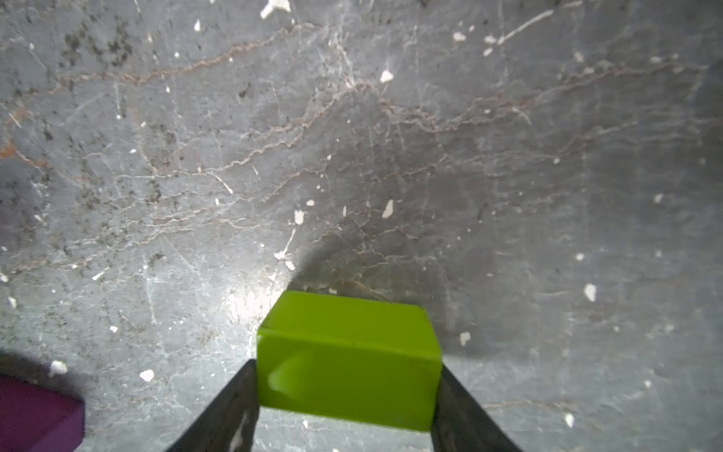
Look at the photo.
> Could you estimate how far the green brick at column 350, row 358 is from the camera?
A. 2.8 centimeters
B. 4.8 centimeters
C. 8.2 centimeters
C
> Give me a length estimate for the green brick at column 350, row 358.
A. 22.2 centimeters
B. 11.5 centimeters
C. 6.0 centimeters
C
